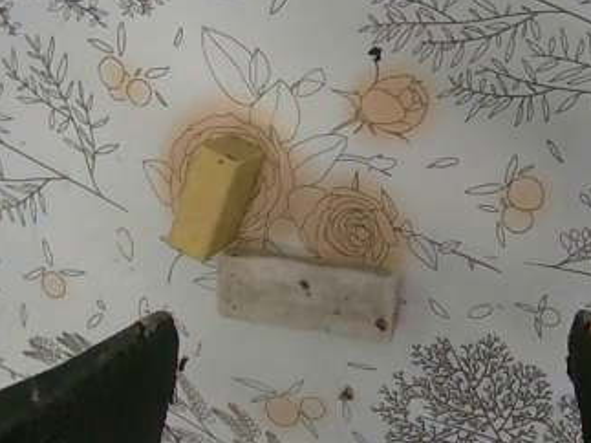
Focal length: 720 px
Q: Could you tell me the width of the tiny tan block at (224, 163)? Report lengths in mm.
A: 20
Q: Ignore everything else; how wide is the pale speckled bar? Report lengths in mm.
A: 20
